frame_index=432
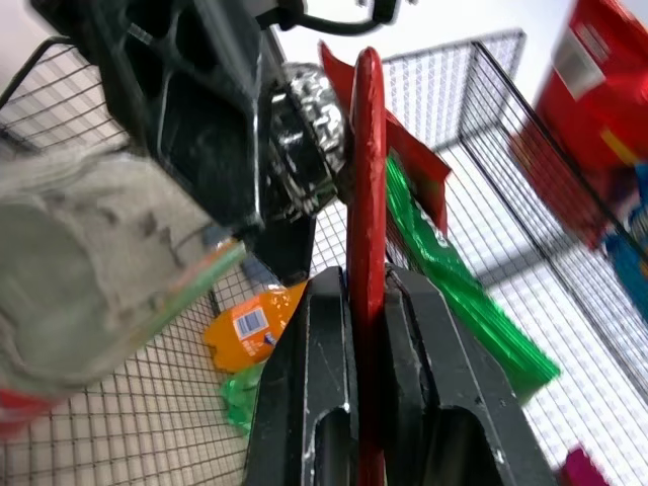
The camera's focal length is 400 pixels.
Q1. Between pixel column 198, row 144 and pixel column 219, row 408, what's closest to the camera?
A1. pixel column 198, row 144

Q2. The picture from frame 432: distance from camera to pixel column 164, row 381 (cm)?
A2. 27.8 cm

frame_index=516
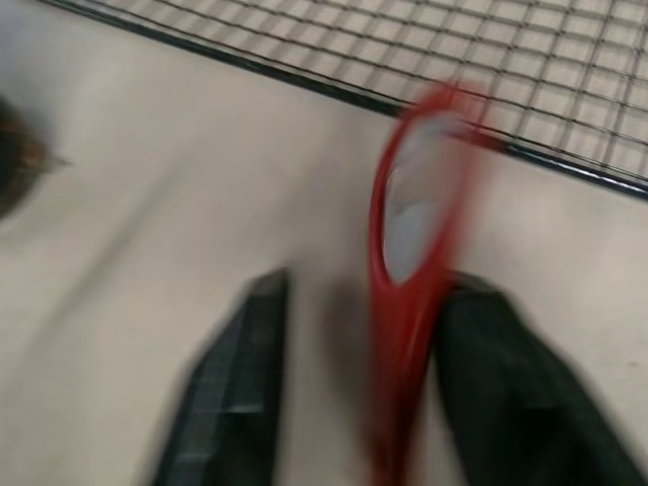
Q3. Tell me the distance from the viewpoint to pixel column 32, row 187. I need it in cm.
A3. 13.8 cm

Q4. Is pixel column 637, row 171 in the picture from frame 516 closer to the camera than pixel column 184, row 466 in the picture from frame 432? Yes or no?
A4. yes

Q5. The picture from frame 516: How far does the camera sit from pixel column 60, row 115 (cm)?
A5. 14.9 cm

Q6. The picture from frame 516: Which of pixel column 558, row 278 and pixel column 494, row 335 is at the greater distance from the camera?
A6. pixel column 558, row 278

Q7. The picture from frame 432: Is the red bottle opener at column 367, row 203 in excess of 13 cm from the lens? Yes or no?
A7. no

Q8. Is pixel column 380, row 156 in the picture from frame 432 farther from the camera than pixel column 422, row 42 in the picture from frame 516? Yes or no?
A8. no

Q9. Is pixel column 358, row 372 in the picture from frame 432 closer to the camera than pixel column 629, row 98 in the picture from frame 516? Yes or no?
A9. yes

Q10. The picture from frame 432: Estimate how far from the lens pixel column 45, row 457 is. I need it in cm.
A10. 17.4 cm

